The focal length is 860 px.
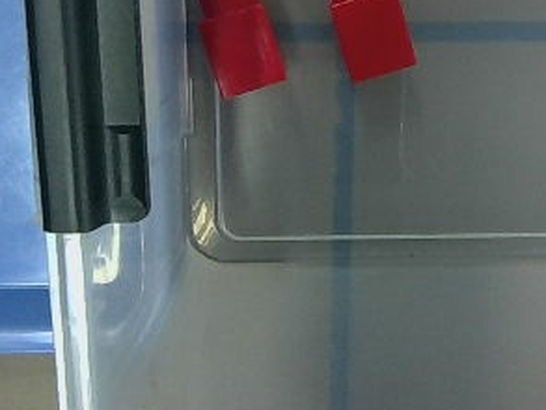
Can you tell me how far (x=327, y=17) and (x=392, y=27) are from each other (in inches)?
1.72

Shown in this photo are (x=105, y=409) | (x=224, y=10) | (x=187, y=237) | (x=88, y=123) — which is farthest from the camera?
(x=187, y=237)

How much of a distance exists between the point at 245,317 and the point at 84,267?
19.5cm

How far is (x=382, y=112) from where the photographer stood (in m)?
0.427

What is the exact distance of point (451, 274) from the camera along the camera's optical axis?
451 millimetres

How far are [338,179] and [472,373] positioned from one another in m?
0.127

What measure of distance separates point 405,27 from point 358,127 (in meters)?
0.065

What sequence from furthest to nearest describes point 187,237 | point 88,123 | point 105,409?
point 187,237, point 105,409, point 88,123

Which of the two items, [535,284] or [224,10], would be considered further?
[535,284]

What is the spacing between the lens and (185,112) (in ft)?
1.364

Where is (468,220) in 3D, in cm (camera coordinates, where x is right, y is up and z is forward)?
(9.9, -0.8, 44.3)

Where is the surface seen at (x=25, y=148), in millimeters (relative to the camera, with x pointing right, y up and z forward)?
(-125, 29, 433)

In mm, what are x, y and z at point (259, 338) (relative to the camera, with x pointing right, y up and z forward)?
(-7, -69, 458)

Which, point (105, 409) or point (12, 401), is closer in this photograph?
point (105, 409)

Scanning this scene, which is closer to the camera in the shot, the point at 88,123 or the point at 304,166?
the point at 88,123

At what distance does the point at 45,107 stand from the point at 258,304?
0.231 metres

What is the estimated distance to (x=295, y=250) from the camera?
1.464 ft

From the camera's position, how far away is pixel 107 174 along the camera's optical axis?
25.5 centimetres

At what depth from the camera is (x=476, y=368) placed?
46.5 centimetres

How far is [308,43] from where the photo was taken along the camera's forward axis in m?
0.417

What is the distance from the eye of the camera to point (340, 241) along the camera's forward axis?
0.445 metres

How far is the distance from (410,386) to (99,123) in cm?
27.8

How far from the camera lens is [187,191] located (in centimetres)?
43.1
